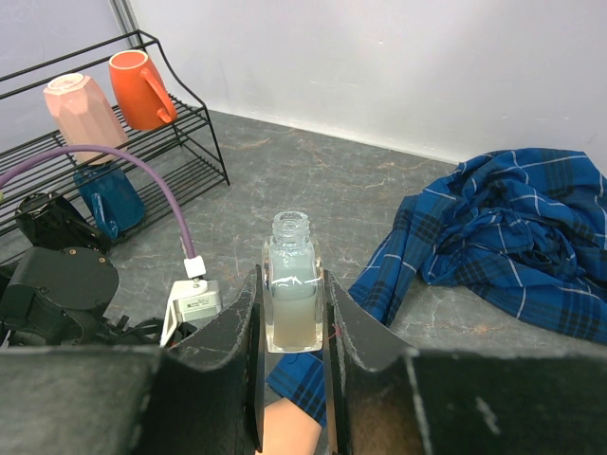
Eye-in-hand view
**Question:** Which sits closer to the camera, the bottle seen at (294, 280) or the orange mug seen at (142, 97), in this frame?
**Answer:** The bottle

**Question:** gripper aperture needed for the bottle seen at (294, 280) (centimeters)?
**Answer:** 2.1 centimetres

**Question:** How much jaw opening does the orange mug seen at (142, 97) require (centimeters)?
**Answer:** 7.8 centimetres

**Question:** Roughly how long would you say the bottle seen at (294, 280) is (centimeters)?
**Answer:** 5.5 centimetres

